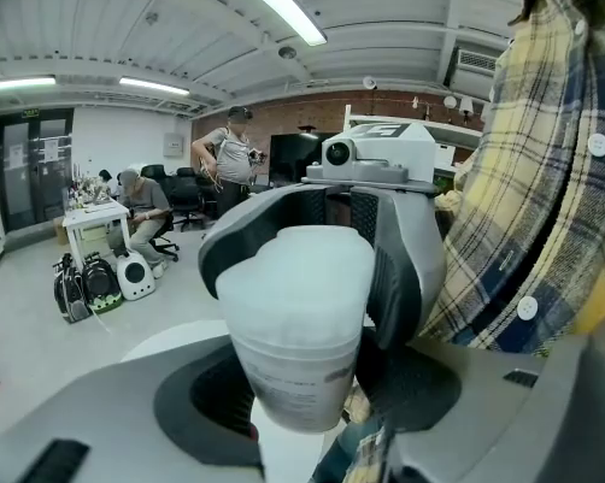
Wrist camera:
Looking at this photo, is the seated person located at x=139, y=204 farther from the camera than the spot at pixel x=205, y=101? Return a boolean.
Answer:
False
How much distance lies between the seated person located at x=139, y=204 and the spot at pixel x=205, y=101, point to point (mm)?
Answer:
3411 millimeters.
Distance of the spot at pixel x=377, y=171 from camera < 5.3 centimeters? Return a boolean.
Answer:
False
